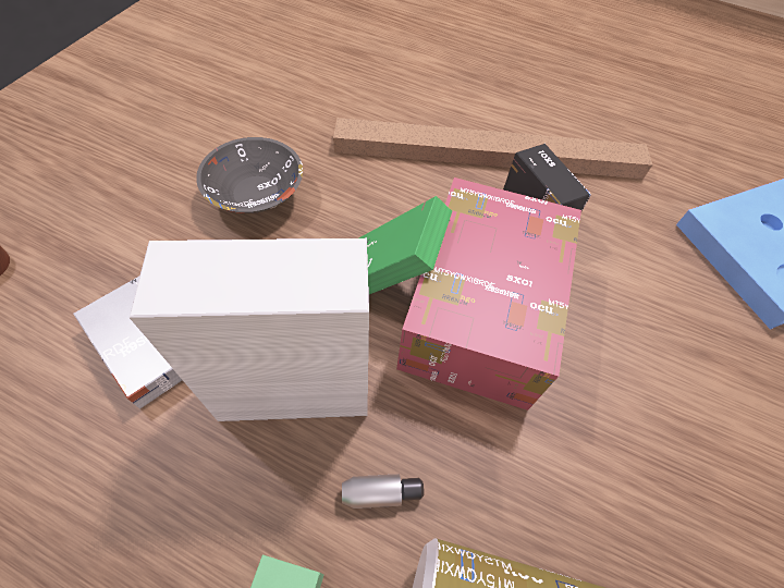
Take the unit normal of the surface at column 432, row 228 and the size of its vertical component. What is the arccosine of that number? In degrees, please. 39
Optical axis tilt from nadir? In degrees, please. 32
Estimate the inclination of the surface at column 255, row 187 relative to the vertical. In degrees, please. 90
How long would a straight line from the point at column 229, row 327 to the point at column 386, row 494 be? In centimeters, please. 14
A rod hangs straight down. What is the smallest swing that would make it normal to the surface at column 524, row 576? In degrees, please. 52
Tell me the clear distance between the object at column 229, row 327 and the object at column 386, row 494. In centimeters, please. 4
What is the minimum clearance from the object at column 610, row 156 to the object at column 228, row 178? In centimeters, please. 4
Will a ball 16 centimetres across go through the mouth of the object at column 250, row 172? nope
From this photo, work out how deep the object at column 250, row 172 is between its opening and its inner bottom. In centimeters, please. 2
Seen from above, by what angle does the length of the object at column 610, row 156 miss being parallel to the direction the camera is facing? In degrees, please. 89
